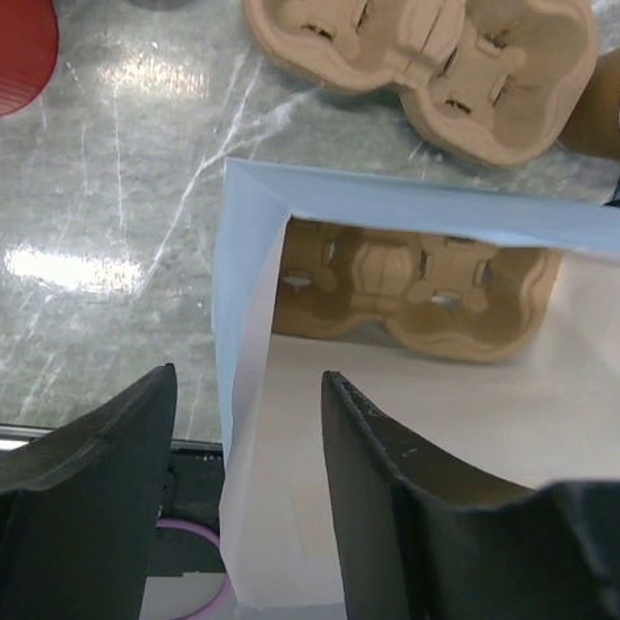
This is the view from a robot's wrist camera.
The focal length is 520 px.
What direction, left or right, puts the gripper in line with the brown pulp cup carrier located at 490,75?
right
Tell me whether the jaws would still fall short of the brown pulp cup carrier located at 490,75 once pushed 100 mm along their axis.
yes
